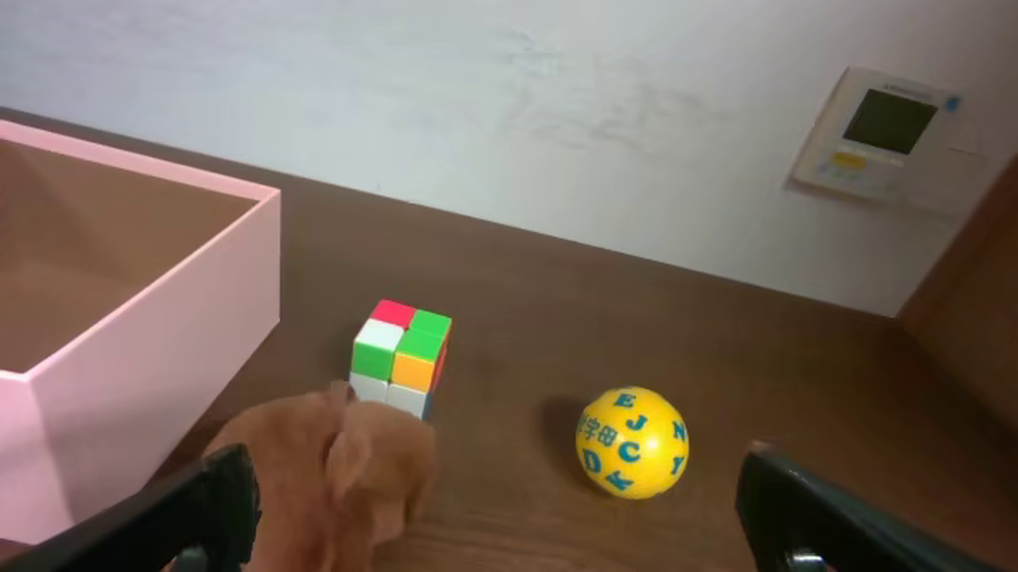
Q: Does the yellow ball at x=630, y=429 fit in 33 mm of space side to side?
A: no
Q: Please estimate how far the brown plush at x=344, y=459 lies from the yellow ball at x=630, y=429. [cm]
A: Estimated: 15.3 cm.
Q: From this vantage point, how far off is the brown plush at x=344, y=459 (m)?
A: Roughly 0.207 m from the viewpoint.
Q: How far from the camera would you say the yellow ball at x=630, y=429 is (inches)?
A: Maybe 11.1 in.
